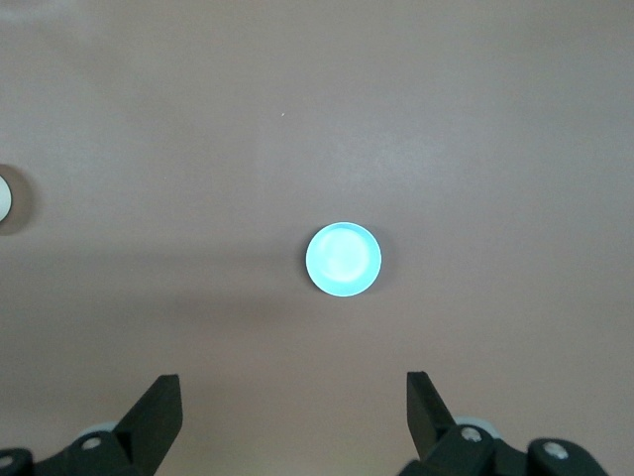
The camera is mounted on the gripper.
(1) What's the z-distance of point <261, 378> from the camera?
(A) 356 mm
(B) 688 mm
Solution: B
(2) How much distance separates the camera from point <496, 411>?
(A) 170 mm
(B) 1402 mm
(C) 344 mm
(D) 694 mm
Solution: D
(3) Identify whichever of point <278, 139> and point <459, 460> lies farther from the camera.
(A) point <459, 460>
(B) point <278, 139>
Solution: B
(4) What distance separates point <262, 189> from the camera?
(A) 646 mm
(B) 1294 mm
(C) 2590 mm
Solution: A
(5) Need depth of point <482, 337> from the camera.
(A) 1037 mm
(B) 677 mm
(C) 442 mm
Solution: B
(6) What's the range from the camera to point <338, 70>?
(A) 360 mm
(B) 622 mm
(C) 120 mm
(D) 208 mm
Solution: B
